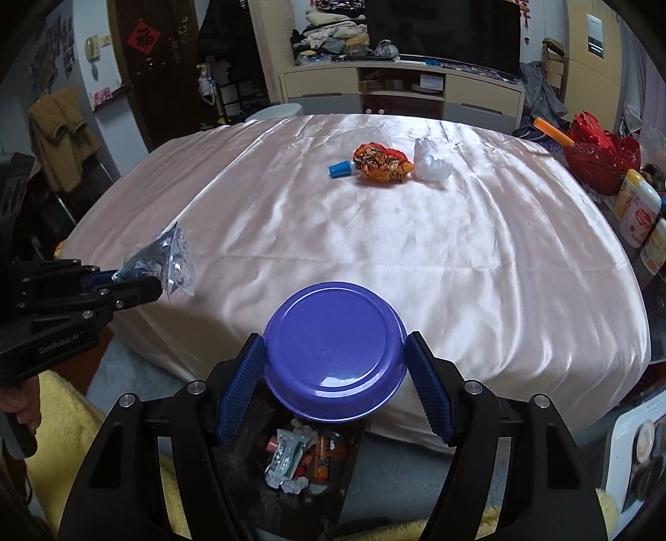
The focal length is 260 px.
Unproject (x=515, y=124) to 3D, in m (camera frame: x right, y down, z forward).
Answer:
(1.090, -0.888, 1.027)

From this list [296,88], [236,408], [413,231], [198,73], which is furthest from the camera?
[198,73]

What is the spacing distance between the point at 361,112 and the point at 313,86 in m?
0.352

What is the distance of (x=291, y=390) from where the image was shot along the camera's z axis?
3.98 inches

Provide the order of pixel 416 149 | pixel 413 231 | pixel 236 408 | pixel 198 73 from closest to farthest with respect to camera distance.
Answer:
pixel 236 408
pixel 413 231
pixel 416 149
pixel 198 73

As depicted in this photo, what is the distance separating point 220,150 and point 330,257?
0.388m

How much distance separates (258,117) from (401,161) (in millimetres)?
1282

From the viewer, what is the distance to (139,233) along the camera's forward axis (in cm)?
28.8

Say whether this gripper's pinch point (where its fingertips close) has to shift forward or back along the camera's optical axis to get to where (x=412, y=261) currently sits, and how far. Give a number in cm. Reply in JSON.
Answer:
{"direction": "forward", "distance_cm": 7.7}

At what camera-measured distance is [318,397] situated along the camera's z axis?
0.098 metres

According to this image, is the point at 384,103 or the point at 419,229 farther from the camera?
the point at 384,103

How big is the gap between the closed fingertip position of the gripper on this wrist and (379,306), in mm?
31

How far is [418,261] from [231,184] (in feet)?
0.901

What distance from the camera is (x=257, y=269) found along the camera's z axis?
218 mm

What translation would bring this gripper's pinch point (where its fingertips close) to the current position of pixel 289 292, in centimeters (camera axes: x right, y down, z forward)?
(-3.5, -2.2, 6.9)

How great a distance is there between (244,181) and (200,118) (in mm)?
2390

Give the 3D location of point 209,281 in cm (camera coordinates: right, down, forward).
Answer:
(-11.1, 0.7, 21.5)

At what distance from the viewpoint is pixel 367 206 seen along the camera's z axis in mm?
261

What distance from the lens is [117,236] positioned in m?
0.297

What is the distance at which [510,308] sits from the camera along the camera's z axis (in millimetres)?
163

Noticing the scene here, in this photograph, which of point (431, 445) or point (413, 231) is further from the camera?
point (431, 445)

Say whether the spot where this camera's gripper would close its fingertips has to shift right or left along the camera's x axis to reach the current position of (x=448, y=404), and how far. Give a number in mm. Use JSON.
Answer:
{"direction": "right", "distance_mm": 34}

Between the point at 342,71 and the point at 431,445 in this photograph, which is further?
the point at 342,71

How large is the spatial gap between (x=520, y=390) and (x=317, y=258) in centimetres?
20.5

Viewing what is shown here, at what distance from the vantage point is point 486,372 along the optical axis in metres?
0.143

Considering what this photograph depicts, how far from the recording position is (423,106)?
4.256 feet

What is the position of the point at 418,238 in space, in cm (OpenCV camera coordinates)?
(7.9, -3.3, 22.4)
